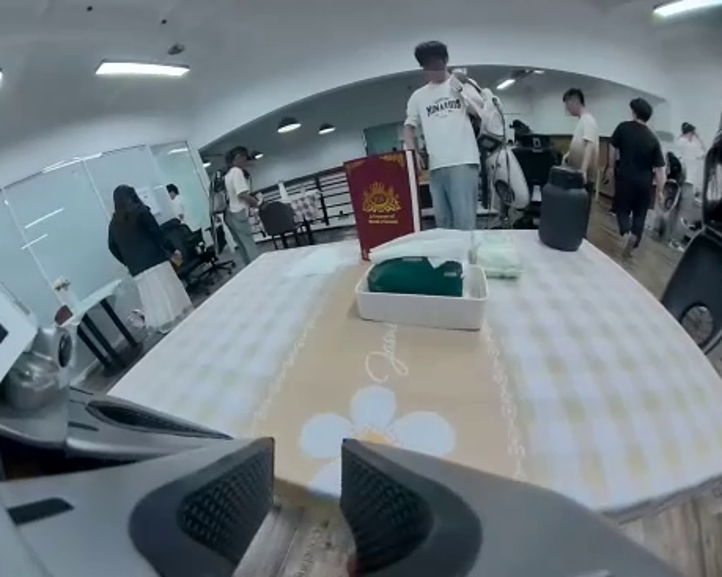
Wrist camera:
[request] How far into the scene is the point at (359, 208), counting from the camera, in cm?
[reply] Around 62.9cm.
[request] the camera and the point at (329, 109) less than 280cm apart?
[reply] Nope.
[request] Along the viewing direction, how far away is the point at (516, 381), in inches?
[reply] About 11.2in.
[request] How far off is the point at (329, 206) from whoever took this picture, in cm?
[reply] Looks like 404.8cm.
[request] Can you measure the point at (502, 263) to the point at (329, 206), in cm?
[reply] 388.6cm or so.
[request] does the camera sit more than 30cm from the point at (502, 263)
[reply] Yep.
